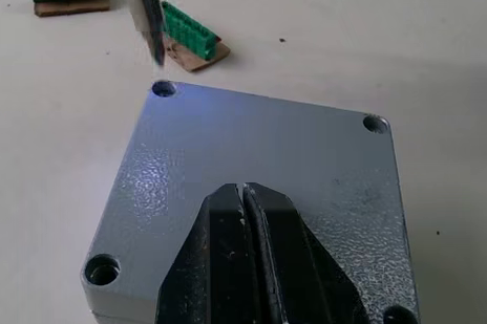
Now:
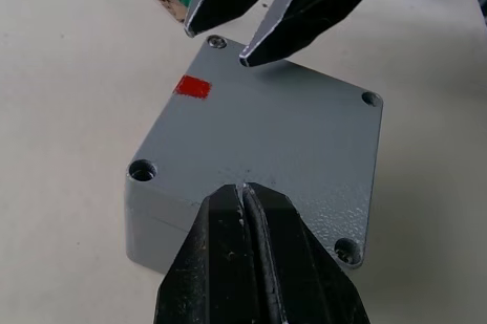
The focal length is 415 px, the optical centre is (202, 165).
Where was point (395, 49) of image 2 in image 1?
[432, 74]
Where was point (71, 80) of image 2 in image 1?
[76, 159]
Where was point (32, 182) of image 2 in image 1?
[40, 296]
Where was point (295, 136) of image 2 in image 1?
[363, 235]
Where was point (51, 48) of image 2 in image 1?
[51, 124]
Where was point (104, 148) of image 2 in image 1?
hidden
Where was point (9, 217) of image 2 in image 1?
out of view
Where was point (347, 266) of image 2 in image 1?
on the gripper
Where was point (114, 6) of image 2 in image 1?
[116, 65]
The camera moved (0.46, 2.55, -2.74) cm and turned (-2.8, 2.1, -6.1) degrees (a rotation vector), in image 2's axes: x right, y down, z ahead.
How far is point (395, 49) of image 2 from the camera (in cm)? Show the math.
Match in image 1: (432, 74)
Lens distortion: small
Corrected for the turn = (432, 74) rotated by (2.8, -2.1, 6.1) degrees = (424, 79)
Disparity in y = 79 - 49 = 30 px
Pixels from centre = 79 - 165 = -86 px
Depth = (focal length · move down - pixels from centre · move ahead) / disparity = (415 · 2.55 - (-86) · (-2.74)) / 30 = (1058.25 - 235.64) / 30 = 822.61 / 30 = 27.4 cm
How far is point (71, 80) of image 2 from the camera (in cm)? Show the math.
Match in image 1: (76, 159)
Lens distortion: small
Corrected for the turn = (76, 159) rotated by (2.8, -2.1, 6.1) degrees = (61, 124)
Disparity in y = 124 - 80 = 44 px
Pixels from centre = 124 - 165 = -41 px
Depth = (focal length · move down - pixels from centre · move ahead) / disparity = (415 · 2.55 - (-41) · (-2.74)) / 44 = (1058.25 - 112.34) / 44 = 945.91 / 44 = 21.5 cm
